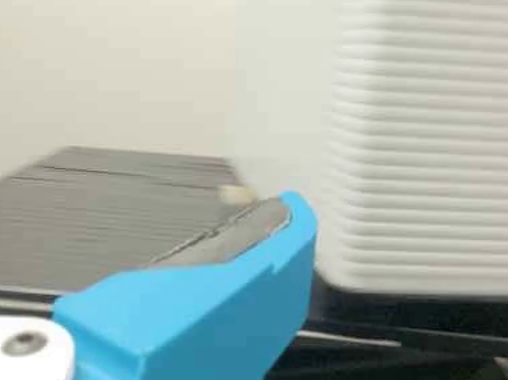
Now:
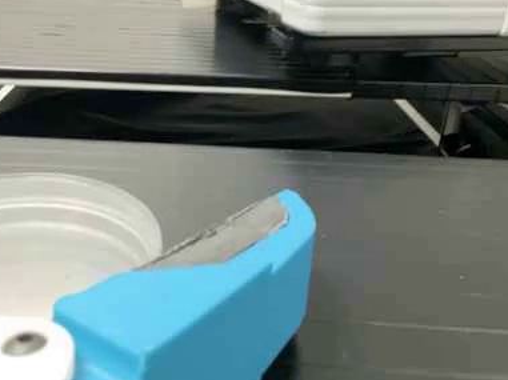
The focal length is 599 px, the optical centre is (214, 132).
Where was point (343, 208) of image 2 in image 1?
out of view
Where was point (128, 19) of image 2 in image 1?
[167, 220]
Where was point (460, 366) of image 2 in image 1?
out of view
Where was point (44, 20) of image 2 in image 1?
[83, 220]
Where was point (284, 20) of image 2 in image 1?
[317, 266]
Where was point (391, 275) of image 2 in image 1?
out of view
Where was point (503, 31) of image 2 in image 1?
out of view
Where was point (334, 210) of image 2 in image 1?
out of view
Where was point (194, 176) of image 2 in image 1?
out of view
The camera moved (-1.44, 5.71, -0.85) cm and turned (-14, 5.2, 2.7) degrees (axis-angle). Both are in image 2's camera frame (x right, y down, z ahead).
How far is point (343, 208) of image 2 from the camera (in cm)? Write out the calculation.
Match in image 1: out of view, so can't triangulate
Depth ≈ 22.8 cm
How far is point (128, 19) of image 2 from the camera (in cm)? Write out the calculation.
Match in image 1: (167, 220)
Lens distortion: small
Without the rotation = (167, 220) rotated by (14, -5.2, -2.7) degrees = (113, 76)
Disparity in y = 76 − 19 = 57 px
Pixels from centre = 76 − 132 = -56 px
Depth = (focal length × move down − pixels from centre × move ahead) / disparity = (599 × 5.71 − (-56) × (-0.85)) / 57 = (3420.29 − 47.6) / 57 = 3372.69 / 57 = 59.2 cm
